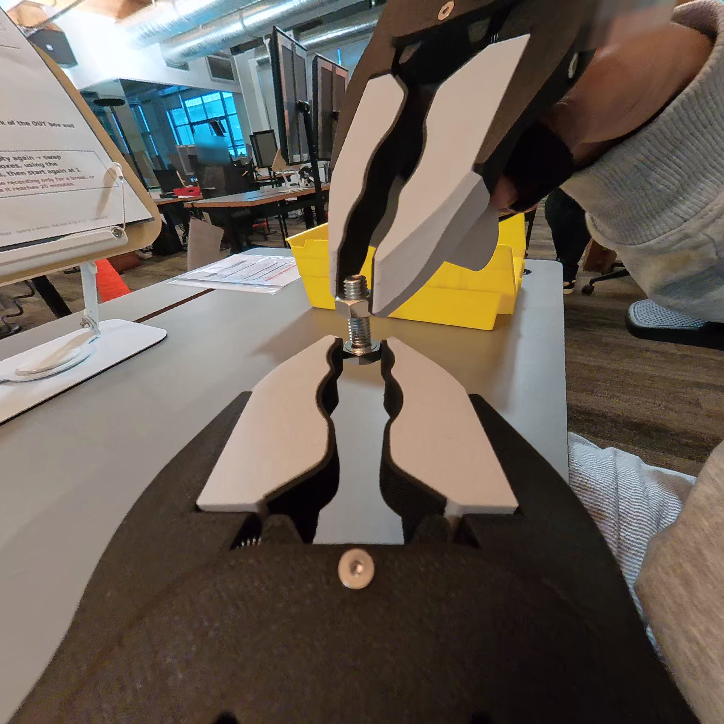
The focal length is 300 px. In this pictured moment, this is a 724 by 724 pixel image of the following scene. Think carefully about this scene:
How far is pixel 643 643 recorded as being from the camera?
1.78 inches

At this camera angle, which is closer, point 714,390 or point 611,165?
point 611,165

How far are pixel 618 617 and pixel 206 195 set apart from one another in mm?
3813

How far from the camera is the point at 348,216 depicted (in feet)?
0.400

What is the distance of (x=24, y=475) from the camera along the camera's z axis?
242mm

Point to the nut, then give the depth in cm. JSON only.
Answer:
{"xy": [352, 309], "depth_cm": 12.1}

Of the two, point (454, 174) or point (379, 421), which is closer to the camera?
point (454, 174)

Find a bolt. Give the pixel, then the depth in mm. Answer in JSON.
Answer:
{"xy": [357, 330], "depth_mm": 127}

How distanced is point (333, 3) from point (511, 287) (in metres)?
6.351

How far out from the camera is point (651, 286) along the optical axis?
0.741 ft

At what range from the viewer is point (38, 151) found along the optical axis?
1.001 ft

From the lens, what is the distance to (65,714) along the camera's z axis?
0.122ft

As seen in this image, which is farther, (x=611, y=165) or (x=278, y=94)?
(x=278, y=94)

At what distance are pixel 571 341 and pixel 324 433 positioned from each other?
1908mm

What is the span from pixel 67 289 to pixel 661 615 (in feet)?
15.316

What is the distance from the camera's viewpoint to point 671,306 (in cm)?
23.4

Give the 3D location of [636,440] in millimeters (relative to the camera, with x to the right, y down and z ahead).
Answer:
(965, 277, 1069)

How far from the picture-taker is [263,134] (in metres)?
3.128

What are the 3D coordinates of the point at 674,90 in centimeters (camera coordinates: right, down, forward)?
(14.5, -12.6, 14.1)

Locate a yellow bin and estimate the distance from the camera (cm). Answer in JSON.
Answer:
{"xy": [450, 301], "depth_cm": 35.9}
